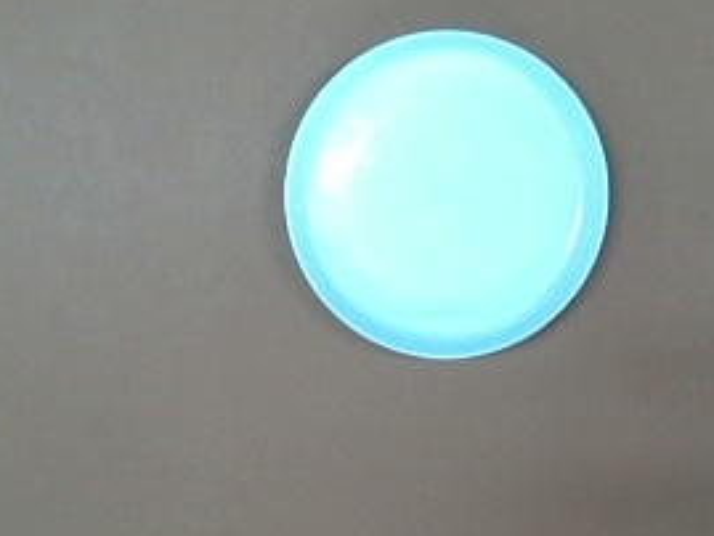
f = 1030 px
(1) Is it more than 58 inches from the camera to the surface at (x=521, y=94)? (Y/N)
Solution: N
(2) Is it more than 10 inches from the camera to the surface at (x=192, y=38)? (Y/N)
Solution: Y
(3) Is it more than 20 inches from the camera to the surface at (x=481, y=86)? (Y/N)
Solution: Y
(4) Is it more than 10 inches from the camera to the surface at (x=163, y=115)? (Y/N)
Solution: Y
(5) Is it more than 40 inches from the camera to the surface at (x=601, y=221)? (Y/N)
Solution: N
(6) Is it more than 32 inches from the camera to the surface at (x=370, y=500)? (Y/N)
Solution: N
